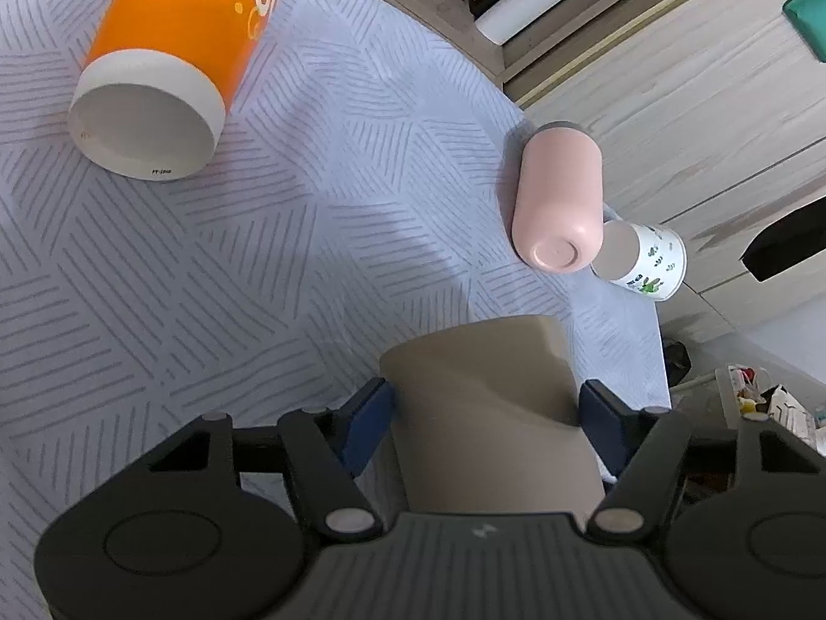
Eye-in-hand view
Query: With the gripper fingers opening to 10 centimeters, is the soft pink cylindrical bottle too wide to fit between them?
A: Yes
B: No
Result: B
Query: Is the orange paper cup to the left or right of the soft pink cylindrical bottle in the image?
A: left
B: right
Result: A
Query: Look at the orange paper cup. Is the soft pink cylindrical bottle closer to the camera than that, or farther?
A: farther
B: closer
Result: A
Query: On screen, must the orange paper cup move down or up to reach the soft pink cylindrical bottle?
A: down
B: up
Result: A
